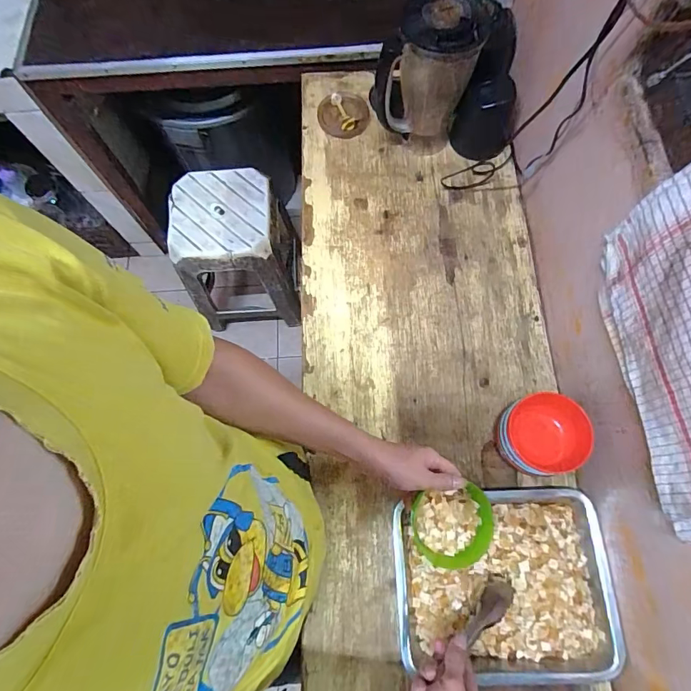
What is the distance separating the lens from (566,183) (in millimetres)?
716

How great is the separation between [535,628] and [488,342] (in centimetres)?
43.7

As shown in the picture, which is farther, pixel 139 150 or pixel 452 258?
pixel 139 150

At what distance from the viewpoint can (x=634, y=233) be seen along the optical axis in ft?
1.70

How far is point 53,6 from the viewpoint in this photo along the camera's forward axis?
1.14 m

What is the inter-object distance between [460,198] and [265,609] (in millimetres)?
797

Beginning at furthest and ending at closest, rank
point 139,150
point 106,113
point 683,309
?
point 139,150
point 106,113
point 683,309

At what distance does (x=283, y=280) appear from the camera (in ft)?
4.39

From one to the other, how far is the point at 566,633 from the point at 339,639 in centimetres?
32.0

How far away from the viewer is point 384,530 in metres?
0.68

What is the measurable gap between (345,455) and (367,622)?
0.958 ft

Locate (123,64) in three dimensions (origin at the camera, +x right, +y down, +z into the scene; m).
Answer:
(-0.519, -0.657, 1.010)

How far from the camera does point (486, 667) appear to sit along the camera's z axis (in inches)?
23.60

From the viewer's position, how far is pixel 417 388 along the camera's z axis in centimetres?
76.0

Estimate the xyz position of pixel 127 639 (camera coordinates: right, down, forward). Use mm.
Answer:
(-116, 157, 230)

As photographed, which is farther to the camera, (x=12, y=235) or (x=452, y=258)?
(x=452, y=258)

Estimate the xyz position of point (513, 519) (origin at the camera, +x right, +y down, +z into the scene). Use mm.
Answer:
(253, 262, 650)

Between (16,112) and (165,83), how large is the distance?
43.0 centimetres

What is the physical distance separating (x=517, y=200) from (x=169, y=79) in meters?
0.87

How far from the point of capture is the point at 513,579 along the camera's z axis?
620 millimetres

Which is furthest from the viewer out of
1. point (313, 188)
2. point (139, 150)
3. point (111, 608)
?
point (139, 150)

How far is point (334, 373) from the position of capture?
2.519 feet

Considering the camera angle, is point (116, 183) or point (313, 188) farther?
point (116, 183)
